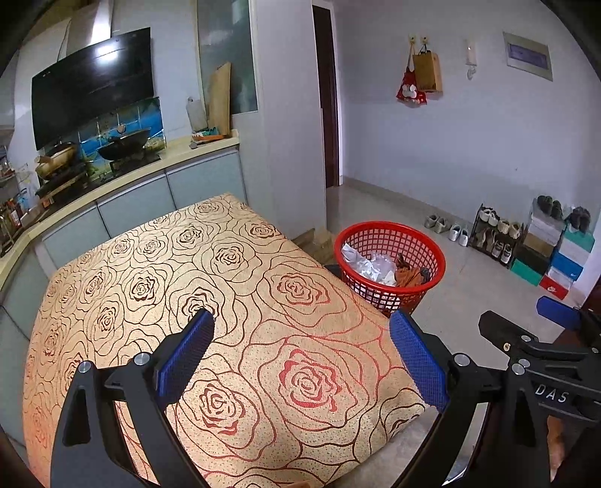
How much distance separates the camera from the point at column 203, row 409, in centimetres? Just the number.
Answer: 18.1
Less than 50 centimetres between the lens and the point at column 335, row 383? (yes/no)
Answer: yes
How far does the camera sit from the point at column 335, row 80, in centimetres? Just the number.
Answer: 182.4
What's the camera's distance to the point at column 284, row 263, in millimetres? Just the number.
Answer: 370
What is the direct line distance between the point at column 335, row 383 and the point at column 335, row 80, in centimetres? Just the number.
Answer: 244.3
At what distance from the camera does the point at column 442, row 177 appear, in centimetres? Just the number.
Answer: 158.2
